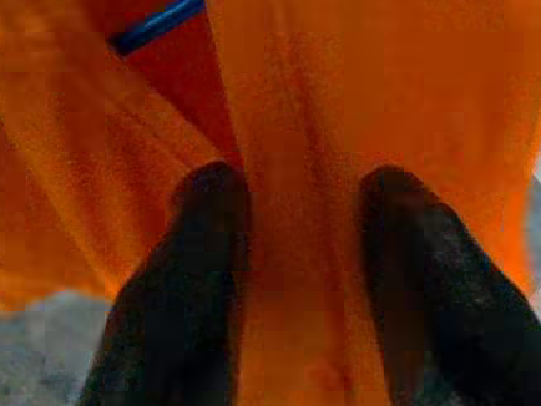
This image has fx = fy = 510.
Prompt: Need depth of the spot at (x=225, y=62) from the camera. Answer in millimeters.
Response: Around 87 mm.

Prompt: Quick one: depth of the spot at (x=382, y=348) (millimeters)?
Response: Around 84 mm.

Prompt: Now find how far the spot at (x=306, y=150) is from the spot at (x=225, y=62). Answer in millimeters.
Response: Around 22 mm.

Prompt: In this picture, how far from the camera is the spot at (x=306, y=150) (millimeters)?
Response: Around 93 mm.

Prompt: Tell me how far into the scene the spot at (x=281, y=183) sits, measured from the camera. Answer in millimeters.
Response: Around 94 mm.

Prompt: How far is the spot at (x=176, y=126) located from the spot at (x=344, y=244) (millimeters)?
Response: Around 45 mm.

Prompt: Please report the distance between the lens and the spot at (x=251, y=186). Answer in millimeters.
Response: Around 93 mm.

